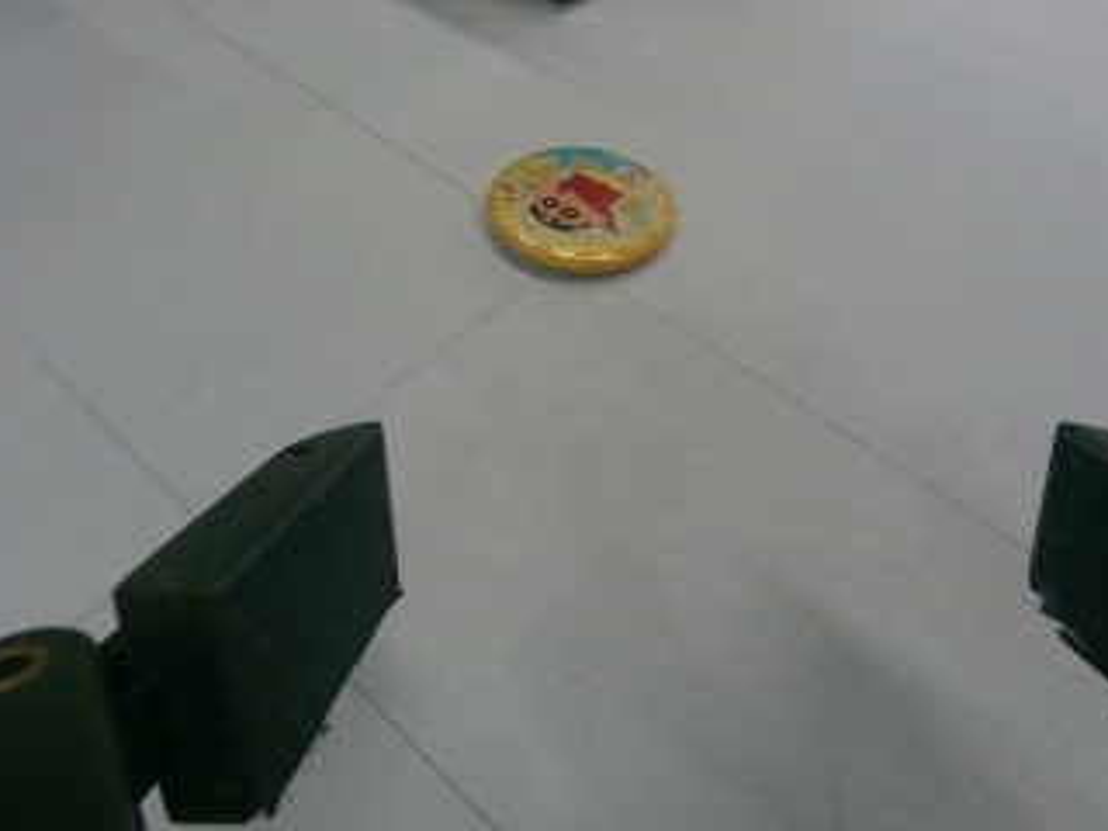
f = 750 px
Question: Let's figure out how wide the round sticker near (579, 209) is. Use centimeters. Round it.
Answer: 4 cm.

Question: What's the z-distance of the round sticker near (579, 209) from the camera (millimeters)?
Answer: 173 mm.

